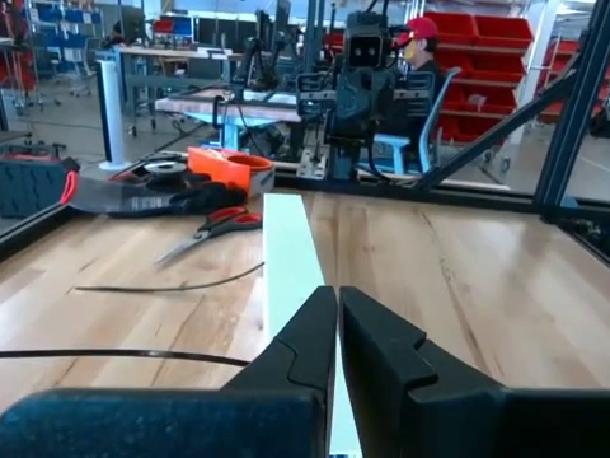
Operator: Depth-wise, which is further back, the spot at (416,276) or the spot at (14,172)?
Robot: The spot at (14,172)
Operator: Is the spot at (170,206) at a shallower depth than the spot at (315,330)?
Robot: No
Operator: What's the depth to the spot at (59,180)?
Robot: 263.0 cm
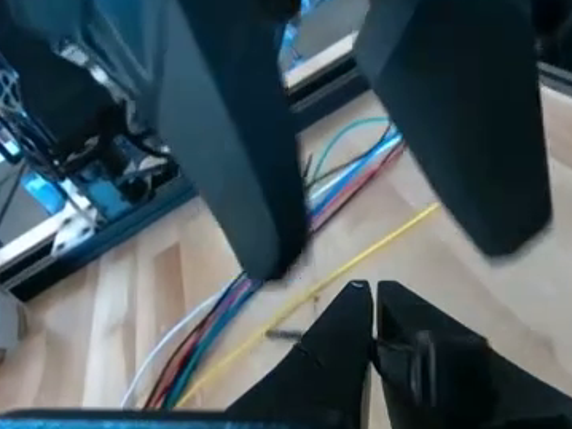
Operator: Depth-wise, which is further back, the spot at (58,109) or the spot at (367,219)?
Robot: The spot at (58,109)
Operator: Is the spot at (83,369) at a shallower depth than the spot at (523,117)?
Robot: No
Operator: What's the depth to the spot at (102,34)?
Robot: 9.1 cm
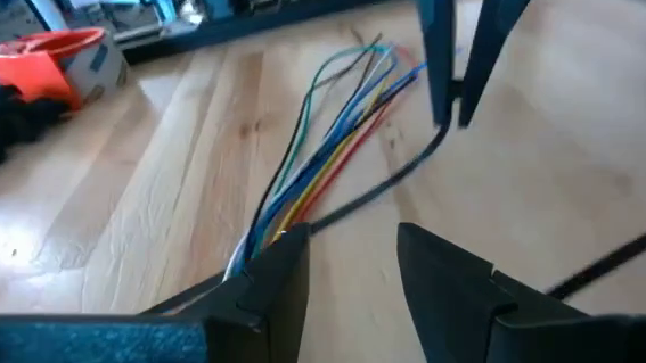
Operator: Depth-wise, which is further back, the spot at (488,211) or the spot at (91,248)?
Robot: The spot at (91,248)
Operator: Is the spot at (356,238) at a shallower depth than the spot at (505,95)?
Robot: Yes
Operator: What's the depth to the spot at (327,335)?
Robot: 14.0 cm
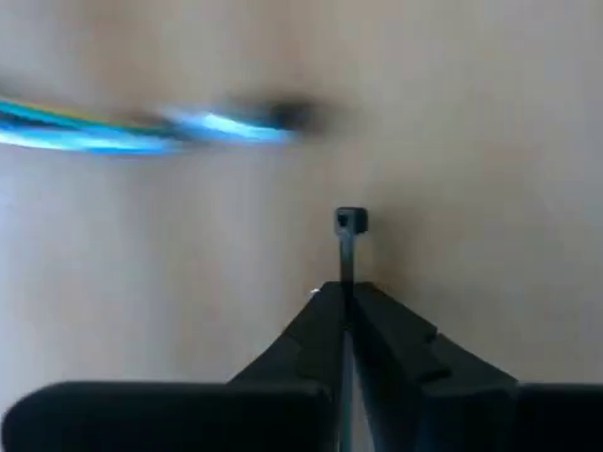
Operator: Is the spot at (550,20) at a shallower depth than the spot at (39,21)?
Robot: Yes
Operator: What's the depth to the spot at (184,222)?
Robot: 12.2 cm
